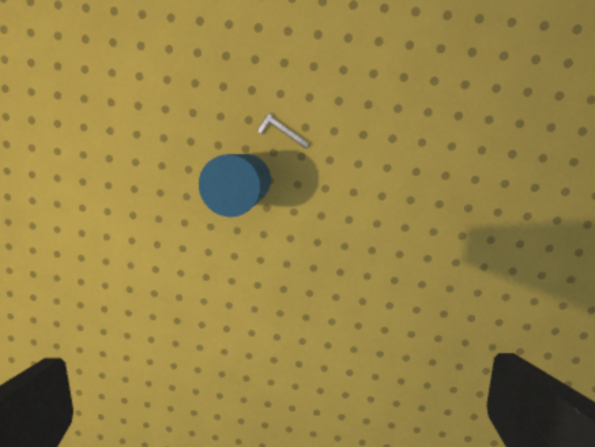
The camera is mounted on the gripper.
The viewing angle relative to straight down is 12°.
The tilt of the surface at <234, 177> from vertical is 90°.
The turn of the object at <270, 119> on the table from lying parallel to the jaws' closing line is 35°.
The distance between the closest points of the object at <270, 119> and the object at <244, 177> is 16mm.
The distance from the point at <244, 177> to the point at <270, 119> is 61mm.
